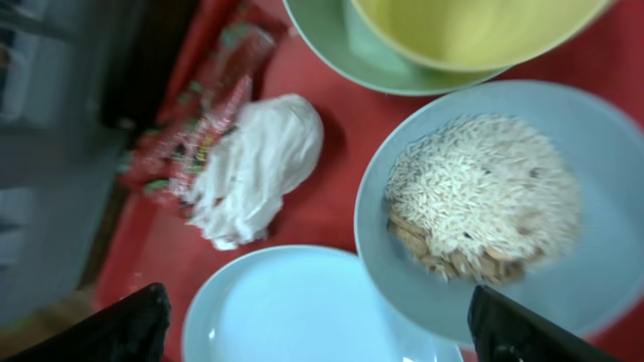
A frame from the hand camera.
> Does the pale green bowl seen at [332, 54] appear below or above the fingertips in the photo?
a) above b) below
a
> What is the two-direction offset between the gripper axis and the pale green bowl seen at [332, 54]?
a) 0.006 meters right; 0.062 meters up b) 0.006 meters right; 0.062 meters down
a
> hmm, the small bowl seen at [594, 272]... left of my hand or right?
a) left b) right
b
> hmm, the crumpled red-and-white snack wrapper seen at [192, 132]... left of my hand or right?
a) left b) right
a
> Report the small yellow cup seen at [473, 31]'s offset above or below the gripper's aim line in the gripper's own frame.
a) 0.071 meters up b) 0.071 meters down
a
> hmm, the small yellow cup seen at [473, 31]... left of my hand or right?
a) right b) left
a
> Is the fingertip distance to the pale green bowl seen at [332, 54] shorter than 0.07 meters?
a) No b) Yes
a
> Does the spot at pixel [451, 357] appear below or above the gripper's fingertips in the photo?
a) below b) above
a
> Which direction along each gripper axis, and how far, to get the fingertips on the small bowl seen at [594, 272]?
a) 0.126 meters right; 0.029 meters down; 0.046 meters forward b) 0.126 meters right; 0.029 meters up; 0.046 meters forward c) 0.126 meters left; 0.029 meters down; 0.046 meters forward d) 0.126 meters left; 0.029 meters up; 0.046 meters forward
a
